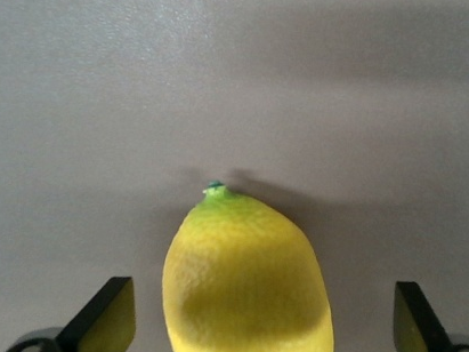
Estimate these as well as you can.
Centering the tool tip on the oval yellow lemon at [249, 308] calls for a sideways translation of 4 millimetres left.
